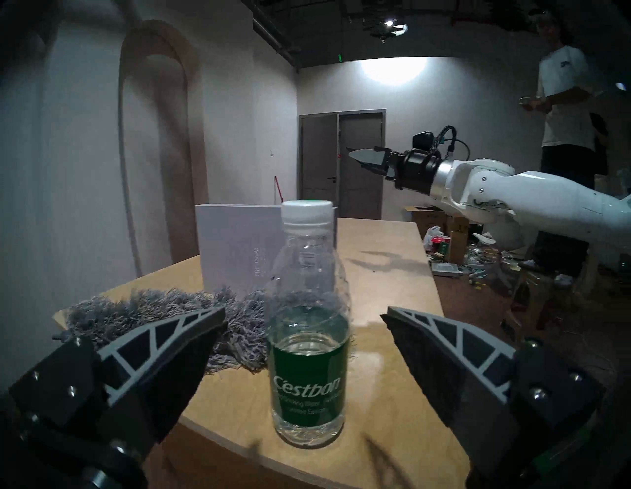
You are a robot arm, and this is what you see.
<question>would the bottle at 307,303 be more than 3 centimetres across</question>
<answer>yes</answer>
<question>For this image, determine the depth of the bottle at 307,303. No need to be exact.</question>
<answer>Roughly 14 centimetres from the viewpoint.</answer>
